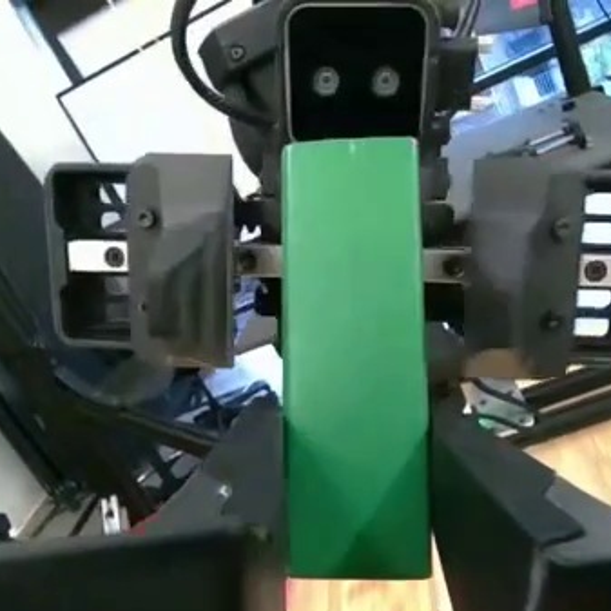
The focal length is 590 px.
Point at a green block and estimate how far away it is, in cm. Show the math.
Pixel: (352, 269)
Edges: (345, 141), (362, 578)
Apparent span = √((362 - 345)² + (578 - 141)²) = 437 px
True span ≈ 7.1 cm
Distance from the camera = focal length · true span / apparent span = 590 · 7.1 / 437 = 9.6 cm
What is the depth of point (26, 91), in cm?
307.4
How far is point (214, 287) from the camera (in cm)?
15.3
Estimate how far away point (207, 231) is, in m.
0.15
